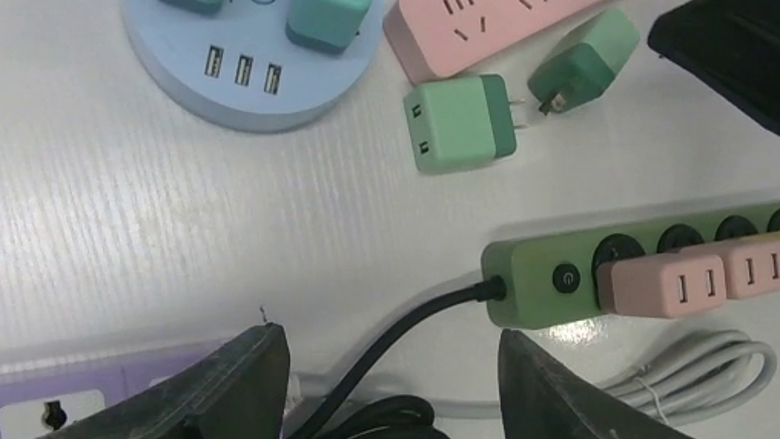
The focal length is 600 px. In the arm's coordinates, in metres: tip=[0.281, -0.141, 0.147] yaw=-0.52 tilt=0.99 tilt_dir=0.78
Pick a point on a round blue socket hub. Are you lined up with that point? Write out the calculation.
Round blue socket hub: at (249, 3)
Where the gripper would land if lowered vertically: (285, 318)
Error right in the picture ≈ -0.024 m
Error up in the picture ≈ 0.129 m
Picture right, in the arm's axes = (cos(yaw), sin(yaw)) = (cos(-0.52), sin(-0.52)) = (0.868, -0.497)
Picture up, in the arm's axes = (-sin(yaw), cos(yaw)) = (0.497, 0.868)
Move = error right × picture right + error up × picture up = -0.024 × (0.868, -0.497) + 0.129 × (0.497, 0.868) = (0.043, 0.124) m
Goal = tip + move = (0.281, -0.141) + (0.043, 0.124) = (0.324, -0.017) m
Distance to move = √(0.043² + 0.124²) = 0.131 m
Lined up (within 0.02 m)? 0.131 ≥ 0.02, so no
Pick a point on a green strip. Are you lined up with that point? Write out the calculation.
Green strip: at (538, 303)
Where the gripper would land if lowered vertically: (285, 318)
Error right in the picture ≈ 0.119 m
Error up in the picture ≈ 0.008 m
Picture right, in the arm's axes = (cos(yaw), sin(yaw)) = (cos(-0.52), sin(-0.52)) = (0.868, -0.497)
Picture up, in the arm's axes = (-sin(yaw), cos(yaw)) = (0.497, 0.868)
Move = error right × picture right + error up × picture up = 0.119 × (0.868, -0.497) + 0.008 × (0.497, 0.868) = (0.107, -0.052) m
Goal = tip + move = (0.281, -0.141) + (0.107, -0.052) = (0.388, -0.193) m
Distance to move = √(0.107² + (-0.052)²) = 0.119 m
Lined up (within 0.02 m)? 0.119 ≥ 0.02, so no
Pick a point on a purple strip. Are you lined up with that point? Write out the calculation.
Purple strip: at (34, 412)
Where the gripper would land if lowered vertically: (285, 318)
Error right in the picture ≈ -0.095 m
Error up in the picture ≈ -0.033 m
Picture right, in the arm's axes = (cos(yaw), sin(yaw)) = (cos(-0.52), sin(-0.52)) = (0.868, -0.497)
Picture up, in the arm's axes = (-sin(yaw), cos(yaw)) = (0.497, 0.868)
Move = error right × picture right + error up × picture up = -0.095 × (0.868, -0.497) + (-0.033) × (0.497, 0.868) = (-0.099, 0.019) m
Goal = tip + move = (0.281, -0.141) + (-0.099, 0.019) = (0.182, -0.122) m
Distance to move = √((-0.099)² + 0.019²) = 0.101 m
Lined up (within 0.02 m)? 0.101 ≥ 0.02, so no
